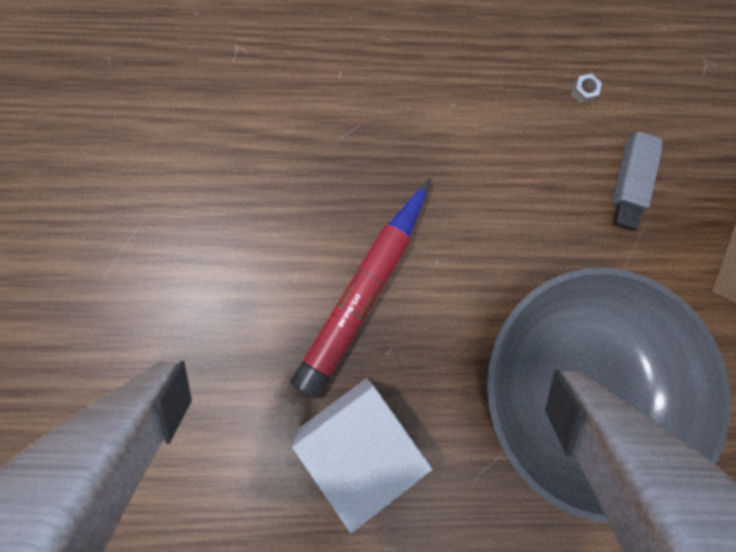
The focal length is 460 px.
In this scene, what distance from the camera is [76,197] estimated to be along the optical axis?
0.23 meters

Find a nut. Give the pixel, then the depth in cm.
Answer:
(590, 84), 26.1 cm

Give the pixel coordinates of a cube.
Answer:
[359,454]

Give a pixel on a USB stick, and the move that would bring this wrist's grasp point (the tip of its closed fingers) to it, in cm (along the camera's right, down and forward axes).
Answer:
[636, 179], offset (14.2, -8.3, 11.0)

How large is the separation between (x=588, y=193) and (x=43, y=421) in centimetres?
30.2

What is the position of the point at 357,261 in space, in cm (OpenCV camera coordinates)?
(-0.6, -0.8, 24.1)

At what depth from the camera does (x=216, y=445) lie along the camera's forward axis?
0.22 m

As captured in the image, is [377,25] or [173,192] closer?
[173,192]

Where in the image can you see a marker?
(358, 299)

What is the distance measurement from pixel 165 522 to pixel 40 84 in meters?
0.23

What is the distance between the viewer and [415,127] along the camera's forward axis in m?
0.25

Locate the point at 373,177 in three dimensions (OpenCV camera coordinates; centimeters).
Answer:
(0.3, -5.3, 24.7)

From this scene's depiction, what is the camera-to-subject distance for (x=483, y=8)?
10.47 inches

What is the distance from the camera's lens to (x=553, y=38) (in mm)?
267

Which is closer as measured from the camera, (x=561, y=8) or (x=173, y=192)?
(x=173, y=192)

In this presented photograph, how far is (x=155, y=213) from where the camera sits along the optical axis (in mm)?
236

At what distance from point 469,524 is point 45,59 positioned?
326 millimetres

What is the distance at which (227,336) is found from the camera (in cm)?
23.0

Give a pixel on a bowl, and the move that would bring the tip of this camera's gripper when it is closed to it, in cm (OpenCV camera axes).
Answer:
(618, 353), offset (12.9, 0.7, 10.3)

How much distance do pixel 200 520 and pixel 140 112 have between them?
0.21 meters

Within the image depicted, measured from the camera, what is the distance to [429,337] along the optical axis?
0.24 metres
